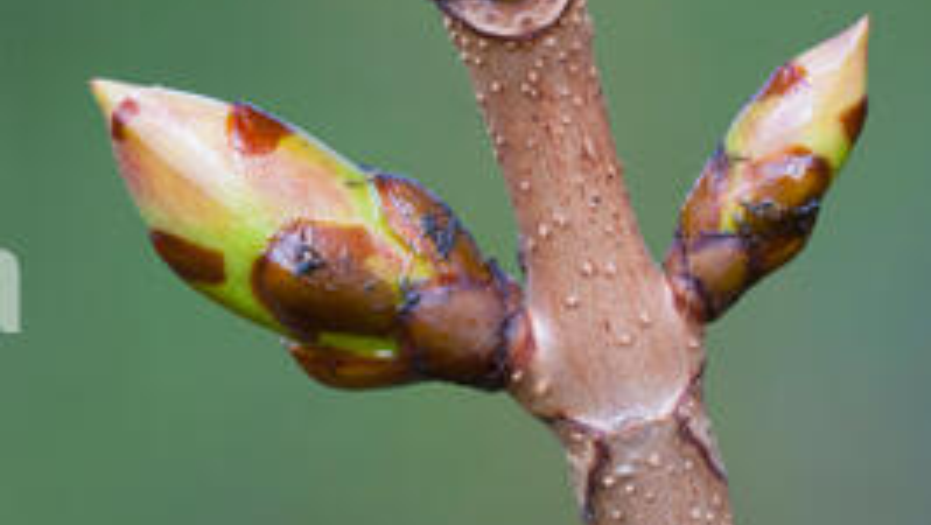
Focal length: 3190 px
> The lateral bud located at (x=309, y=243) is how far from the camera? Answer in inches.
Around 6.1 in.
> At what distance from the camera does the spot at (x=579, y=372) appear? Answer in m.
It's roughly 0.156 m from the lens.
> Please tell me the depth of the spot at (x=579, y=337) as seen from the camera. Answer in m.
0.155 m from the camera.
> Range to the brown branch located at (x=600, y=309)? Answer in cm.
Approximately 15.6 cm.
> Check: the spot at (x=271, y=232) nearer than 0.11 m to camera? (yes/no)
no
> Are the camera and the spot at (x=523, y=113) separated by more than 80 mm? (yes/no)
yes
